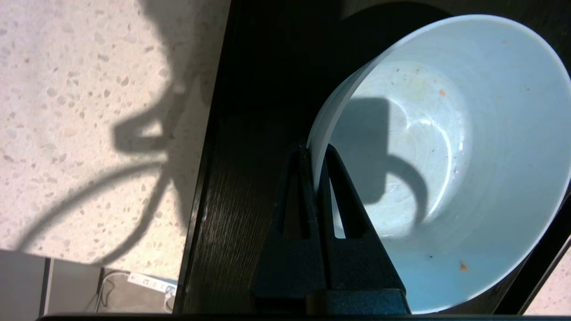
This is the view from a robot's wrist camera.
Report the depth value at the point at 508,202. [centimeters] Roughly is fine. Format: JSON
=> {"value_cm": 14}
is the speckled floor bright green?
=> no, it's a pale beige
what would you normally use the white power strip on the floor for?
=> plugging in electrical devices
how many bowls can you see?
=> there's just one bowl.
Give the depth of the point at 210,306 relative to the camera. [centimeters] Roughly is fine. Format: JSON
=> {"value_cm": 19}
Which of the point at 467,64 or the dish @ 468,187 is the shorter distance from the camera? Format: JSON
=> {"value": "point at 467,64"}
